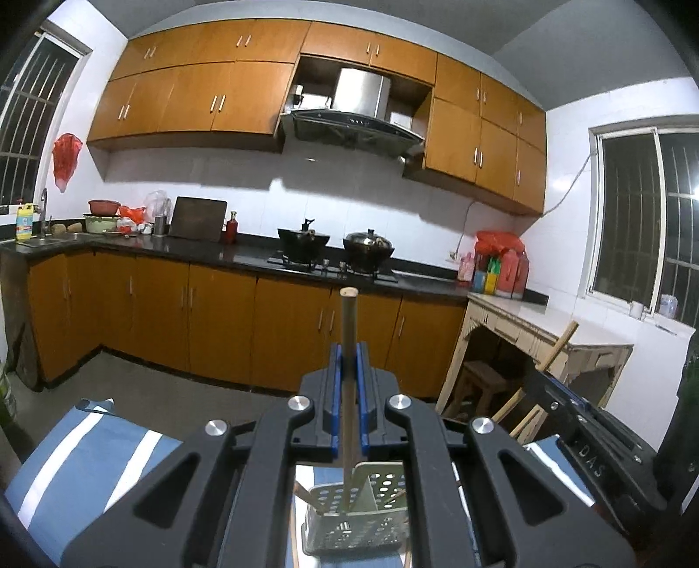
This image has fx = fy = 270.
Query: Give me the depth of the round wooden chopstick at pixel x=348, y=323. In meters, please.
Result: 0.11 m.
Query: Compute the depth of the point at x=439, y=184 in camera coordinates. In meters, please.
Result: 1.81 m.
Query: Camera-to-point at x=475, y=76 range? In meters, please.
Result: 1.39 m.
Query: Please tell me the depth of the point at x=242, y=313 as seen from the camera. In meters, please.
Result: 1.33 m.
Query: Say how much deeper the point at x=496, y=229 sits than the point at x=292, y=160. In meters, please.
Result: 0.32 m.
